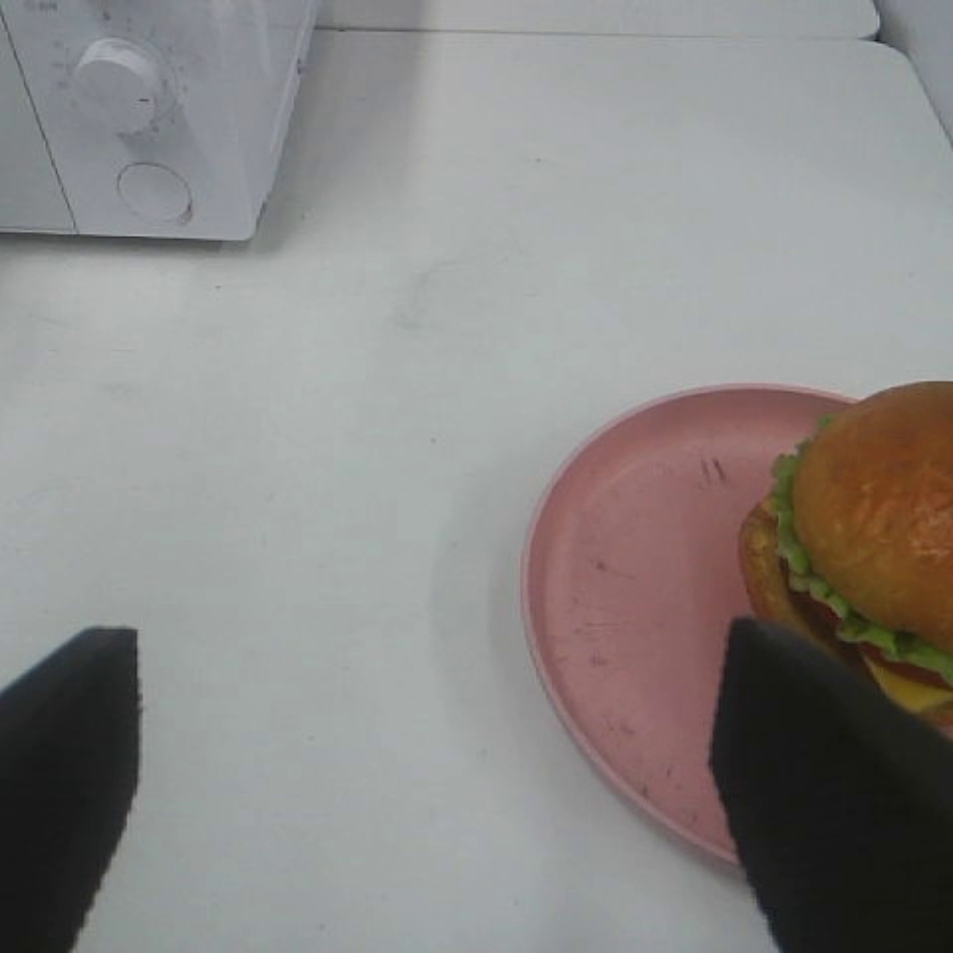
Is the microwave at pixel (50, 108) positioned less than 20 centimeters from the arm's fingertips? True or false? false
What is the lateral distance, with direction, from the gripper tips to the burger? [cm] 15.5 to the right
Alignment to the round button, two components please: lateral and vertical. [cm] 12.9 to the left and 1.0 up
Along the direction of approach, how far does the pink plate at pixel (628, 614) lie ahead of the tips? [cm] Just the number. 24.3
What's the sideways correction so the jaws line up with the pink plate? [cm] 8.4 to the right
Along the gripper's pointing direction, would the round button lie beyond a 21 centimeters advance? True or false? true
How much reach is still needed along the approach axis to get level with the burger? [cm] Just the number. 17.4
